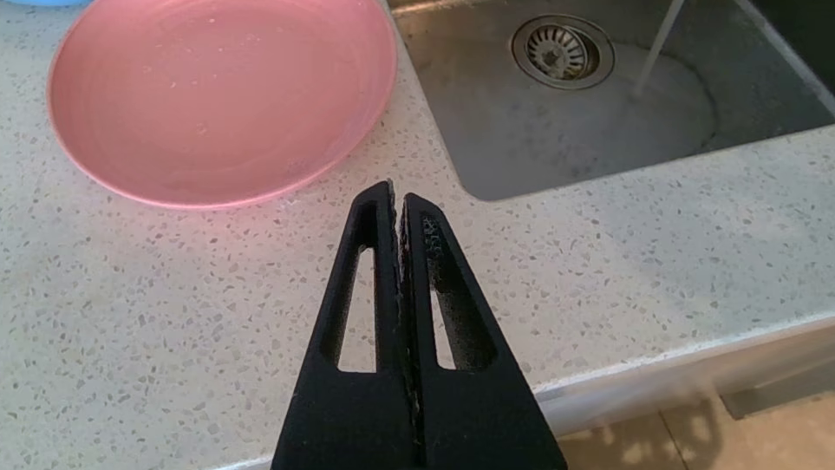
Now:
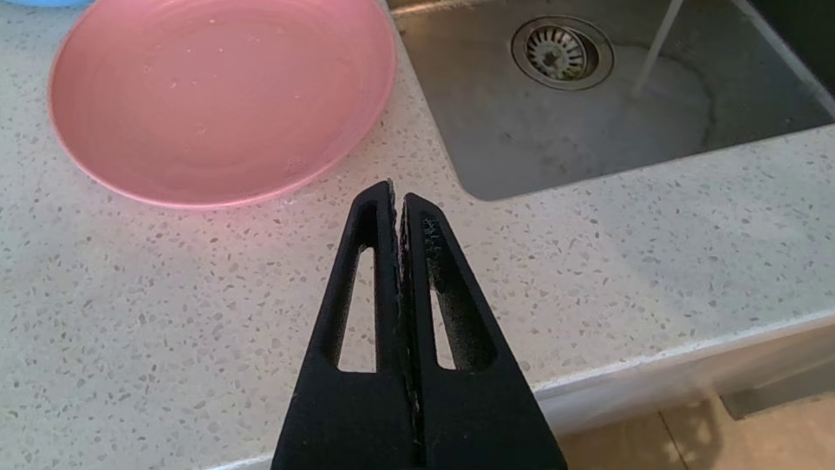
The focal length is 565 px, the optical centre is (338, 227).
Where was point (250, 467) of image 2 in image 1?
[250, 469]
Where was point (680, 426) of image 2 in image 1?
[680, 426]
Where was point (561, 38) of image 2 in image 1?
[562, 37]
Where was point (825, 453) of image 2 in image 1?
[826, 453]
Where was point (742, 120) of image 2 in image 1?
[743, 120]
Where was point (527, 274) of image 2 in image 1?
[528, 275]
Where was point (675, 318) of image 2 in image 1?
[676, 319]
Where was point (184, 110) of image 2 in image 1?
[183, 110]
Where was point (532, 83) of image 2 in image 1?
[533, 83]
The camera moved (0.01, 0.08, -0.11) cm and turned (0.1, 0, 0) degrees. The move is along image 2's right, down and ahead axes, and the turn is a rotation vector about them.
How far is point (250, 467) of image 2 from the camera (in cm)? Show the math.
In image 1: (250, 469)
Lens distortion: small
Without the rotation = (250, 469) rotated by (-0.1, 0, 0) degrees = (250, 470)
Parallax in y = 470 − 467 = 3 px, too small to triangulate
Estimated depth ≈ 25.6 cm
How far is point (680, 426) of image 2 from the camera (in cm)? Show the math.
In image 1: (680, 426)
Lens distortion: small
Without the rotation = (680, 426) rotated by (-0.1, 0, 0) degrees = (680, 427)
Parallax in y = 427 − 426 = 1 px, too small to triangulate
Estimated depth ≈ 96.5 cm
